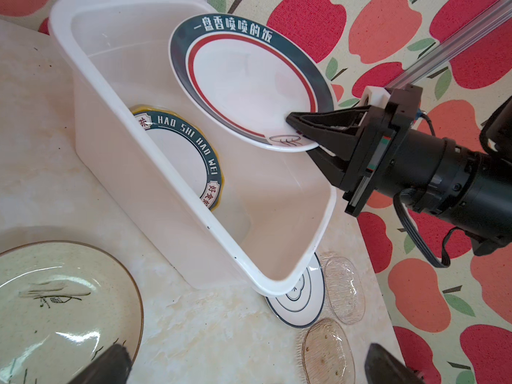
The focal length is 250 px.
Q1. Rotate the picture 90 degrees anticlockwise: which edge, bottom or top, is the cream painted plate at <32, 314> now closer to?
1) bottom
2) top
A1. 1

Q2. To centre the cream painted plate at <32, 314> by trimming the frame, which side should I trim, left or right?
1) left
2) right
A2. 2

